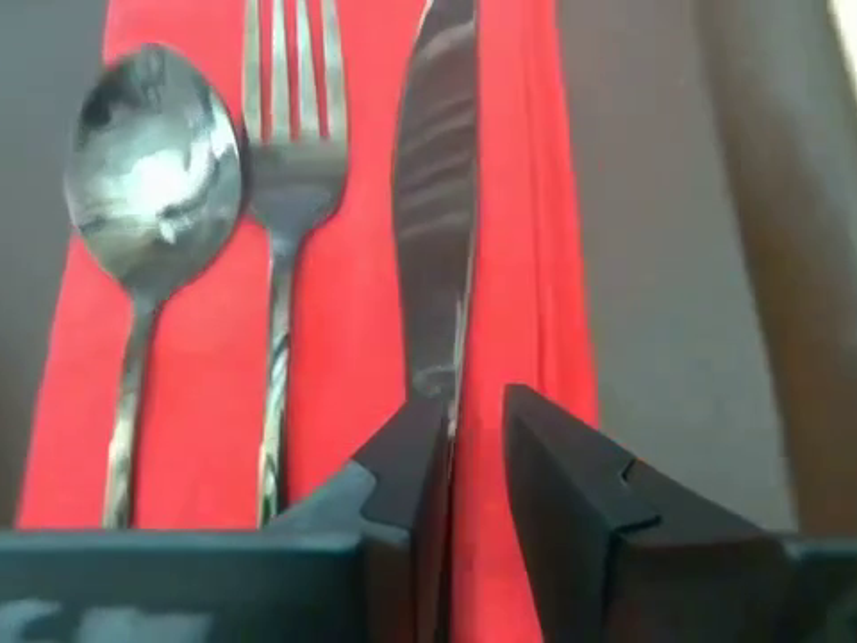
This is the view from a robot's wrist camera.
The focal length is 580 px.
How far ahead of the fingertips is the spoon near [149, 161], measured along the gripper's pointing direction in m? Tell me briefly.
The spoon near [149, 161] is 0.037 metres ahead.

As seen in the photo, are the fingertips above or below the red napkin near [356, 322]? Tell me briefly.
In the photo, the fingertips are below the red napkin near [356, 322].

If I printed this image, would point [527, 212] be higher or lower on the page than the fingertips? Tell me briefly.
Point [527, 212] is higher in the image.

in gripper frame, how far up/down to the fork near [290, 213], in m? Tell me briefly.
It's 0.032 metres up.

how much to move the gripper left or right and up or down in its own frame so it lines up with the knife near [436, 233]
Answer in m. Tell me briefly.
Go 0.008 metres left and 0.029 metres up.

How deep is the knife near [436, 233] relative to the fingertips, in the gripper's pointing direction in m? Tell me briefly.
The knife near [436, 233] is 0.029 metres ahead.

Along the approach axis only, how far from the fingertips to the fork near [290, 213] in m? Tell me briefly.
0.037 metres in the pointing direction.

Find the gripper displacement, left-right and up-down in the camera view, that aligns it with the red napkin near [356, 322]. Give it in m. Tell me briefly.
Correction is 0.026 metres left and 0.011 metres up.

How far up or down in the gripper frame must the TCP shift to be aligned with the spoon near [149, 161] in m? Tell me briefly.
Target offset 0.044 metres up.

